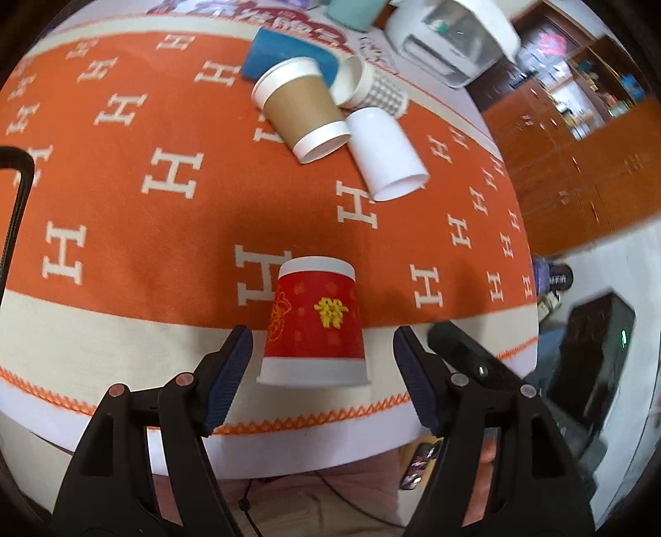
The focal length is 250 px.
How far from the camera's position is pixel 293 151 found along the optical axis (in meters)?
0.222

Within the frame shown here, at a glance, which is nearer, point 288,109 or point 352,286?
point 352,286

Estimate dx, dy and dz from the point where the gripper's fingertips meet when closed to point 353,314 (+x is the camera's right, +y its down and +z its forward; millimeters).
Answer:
(18, -1, 25)

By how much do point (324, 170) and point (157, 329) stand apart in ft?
0.702

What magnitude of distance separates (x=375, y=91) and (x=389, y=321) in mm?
265

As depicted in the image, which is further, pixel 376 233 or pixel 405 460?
pixel 405 460

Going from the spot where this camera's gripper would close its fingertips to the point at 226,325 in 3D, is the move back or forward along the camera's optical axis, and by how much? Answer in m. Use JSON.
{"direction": "forward", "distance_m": 0.045}

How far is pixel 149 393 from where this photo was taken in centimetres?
6.3

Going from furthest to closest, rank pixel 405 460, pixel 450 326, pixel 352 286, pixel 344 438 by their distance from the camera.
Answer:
pixel 405 460
pixel 344 438
pixel 352 286
pixel 450 326

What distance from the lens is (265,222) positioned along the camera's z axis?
0.210 m

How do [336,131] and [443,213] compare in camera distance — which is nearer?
[336,131]

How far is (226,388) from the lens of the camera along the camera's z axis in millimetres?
80

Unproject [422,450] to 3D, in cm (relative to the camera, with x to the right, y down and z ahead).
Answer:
(29.8, 58.2, 57.4)

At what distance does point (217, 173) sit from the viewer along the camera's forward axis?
201 mm

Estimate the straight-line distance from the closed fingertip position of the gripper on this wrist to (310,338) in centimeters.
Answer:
1.4

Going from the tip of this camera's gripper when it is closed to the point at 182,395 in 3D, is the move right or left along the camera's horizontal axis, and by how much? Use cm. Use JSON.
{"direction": "left", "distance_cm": 4.4}

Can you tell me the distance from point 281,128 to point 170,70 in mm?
182

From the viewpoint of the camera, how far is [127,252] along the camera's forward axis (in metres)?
0.151

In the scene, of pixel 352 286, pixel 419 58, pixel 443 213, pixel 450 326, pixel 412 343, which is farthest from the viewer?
pixel 419 58

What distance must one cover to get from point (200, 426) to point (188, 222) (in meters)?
0.163

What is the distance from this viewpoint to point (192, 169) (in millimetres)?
191

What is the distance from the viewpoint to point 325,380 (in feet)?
0.413

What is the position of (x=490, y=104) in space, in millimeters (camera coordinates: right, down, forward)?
(2048, -1936, 2206)

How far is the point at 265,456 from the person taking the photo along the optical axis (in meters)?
0.156

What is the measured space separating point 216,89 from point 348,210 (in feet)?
0.681

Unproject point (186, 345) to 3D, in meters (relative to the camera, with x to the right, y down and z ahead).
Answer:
(-0.101, 0.062, 0.157)

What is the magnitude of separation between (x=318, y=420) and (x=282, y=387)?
4.5 centimetres
